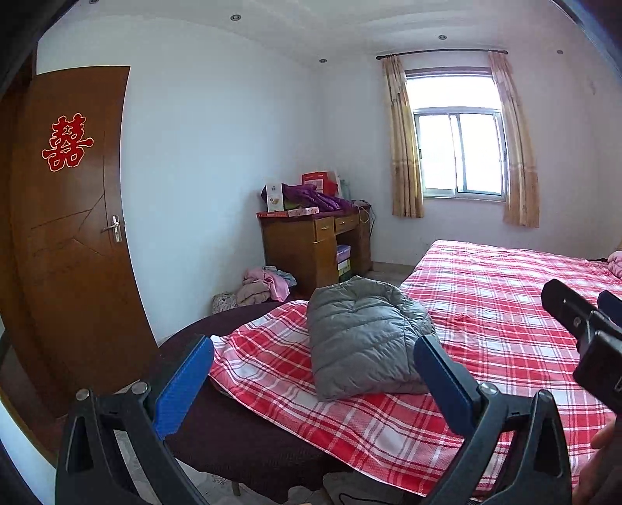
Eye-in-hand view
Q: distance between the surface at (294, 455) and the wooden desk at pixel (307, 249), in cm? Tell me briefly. I'd say 169.8 cm.
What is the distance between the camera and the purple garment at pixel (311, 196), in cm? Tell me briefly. Maybe 195.4 cm.
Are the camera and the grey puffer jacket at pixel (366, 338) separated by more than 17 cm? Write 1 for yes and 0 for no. 1
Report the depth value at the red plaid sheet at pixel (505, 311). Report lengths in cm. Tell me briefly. About 57.3 cm.
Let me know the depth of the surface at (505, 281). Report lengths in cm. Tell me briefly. Its depth is about 78.1 cm.
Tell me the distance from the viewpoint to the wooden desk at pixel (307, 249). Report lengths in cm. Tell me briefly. The wooden desk at pixel (307, 249) sits about 191.1 cm away.
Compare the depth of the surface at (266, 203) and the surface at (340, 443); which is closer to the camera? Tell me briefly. It's the surface at (340, 443).
